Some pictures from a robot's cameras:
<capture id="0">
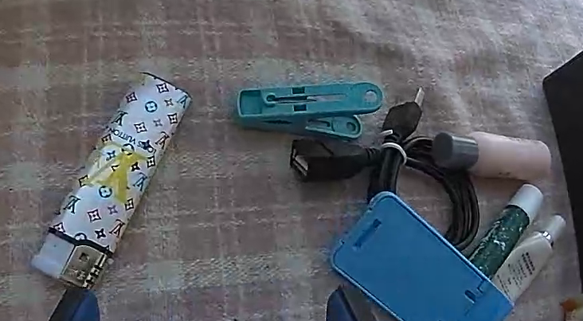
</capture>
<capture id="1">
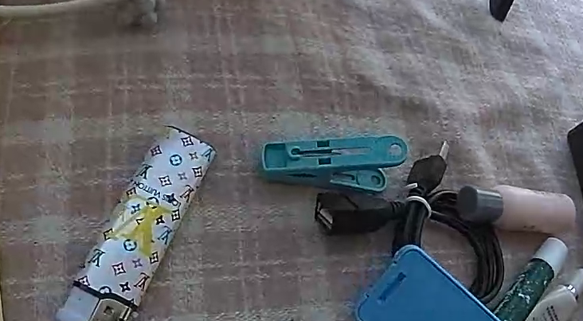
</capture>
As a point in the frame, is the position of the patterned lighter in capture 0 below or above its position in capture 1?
above

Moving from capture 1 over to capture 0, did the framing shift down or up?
down

